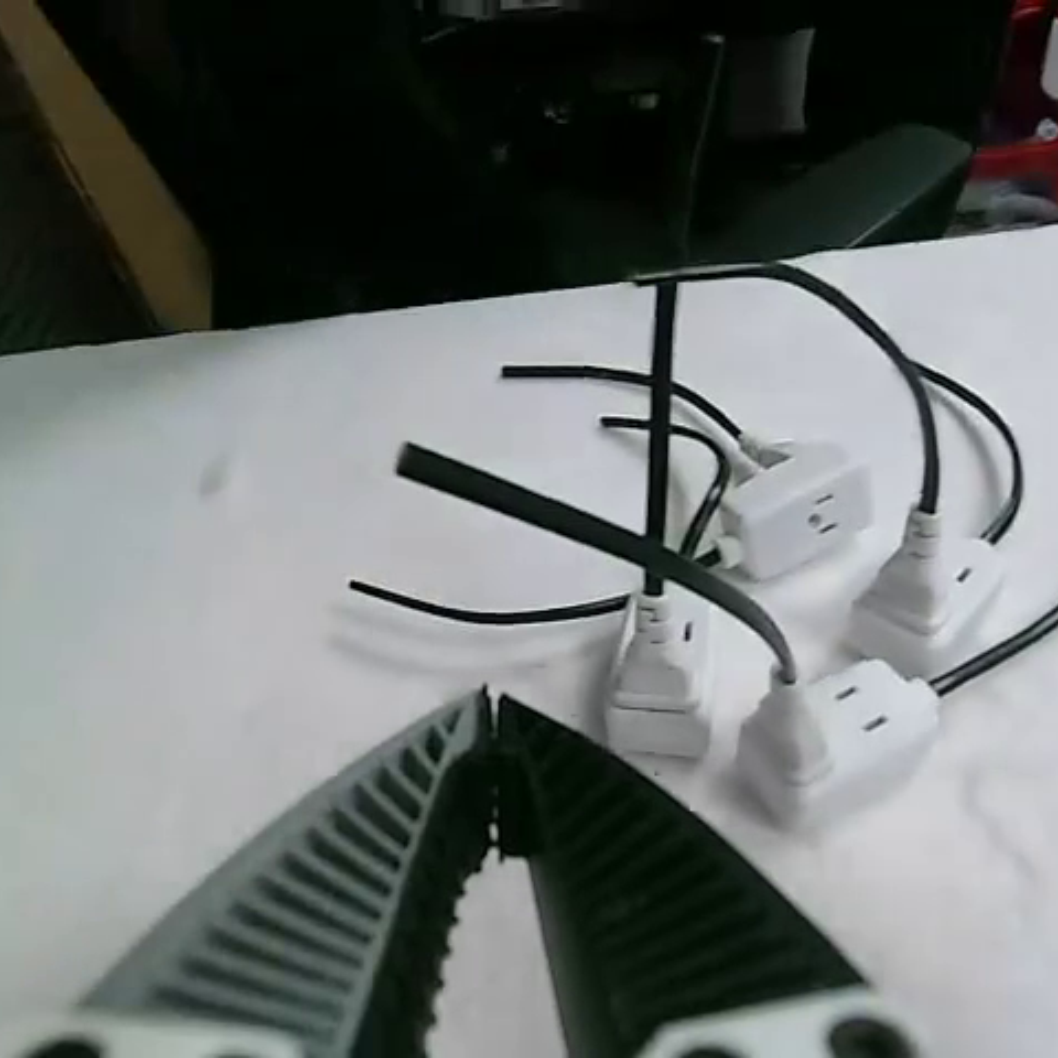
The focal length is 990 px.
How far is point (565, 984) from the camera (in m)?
0.091
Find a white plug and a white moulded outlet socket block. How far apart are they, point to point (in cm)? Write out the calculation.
White plug: pixel (836, 743), depth ≈ 26.2 cm
White moulded outlet socket block: pixel (660, 710), depth ≈ 27.3 cm
Gap in the image plane ≈ 4.5 cm
Depth gap = 27.3 − 26.2 = 1.1 cm
Total distance = √(gap in the image plane² + depth gap²) = √(4.5² + 1.1²) = 4.6 cm
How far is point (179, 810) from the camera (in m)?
0.292
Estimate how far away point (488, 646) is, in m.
0.325
